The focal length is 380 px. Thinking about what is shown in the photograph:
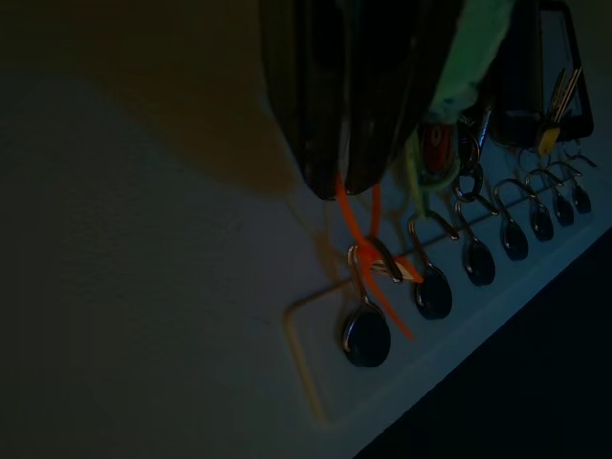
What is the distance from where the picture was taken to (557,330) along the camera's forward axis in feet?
0.72

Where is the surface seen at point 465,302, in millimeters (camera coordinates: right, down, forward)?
(73, 31, 172)

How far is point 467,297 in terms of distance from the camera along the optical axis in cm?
17.4

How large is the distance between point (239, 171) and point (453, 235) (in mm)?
104

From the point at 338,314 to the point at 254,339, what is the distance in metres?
0.03

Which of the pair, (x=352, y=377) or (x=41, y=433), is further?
(x=352, y=377)

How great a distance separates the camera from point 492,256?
7.24 inches

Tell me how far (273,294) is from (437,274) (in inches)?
3.02

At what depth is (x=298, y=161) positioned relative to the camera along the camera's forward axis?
0.274ft

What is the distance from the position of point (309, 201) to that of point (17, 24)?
0.09 meters

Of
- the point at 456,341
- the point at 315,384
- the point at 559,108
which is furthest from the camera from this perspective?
the point at 559,108

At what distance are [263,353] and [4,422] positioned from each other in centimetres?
5.9

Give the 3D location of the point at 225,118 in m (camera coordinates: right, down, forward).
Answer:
(-0.024, -0.035, 0.112)

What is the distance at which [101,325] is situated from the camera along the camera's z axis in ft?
0.28

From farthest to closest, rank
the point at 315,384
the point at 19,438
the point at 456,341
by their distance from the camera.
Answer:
1. the point at 456,341
2. the point at 315,384
3. the point at 19,438

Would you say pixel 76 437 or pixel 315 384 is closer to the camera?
pixel 76 437

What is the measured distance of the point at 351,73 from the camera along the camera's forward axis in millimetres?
66

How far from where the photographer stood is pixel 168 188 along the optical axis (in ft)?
0.33

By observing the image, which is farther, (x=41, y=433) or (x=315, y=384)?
(x=315, y=384)

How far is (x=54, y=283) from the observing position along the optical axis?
8.2 cm

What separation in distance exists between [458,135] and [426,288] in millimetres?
68

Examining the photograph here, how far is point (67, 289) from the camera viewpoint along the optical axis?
0.275ft

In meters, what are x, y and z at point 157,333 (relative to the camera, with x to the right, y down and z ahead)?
(-0.037, 0.024, 0.094)
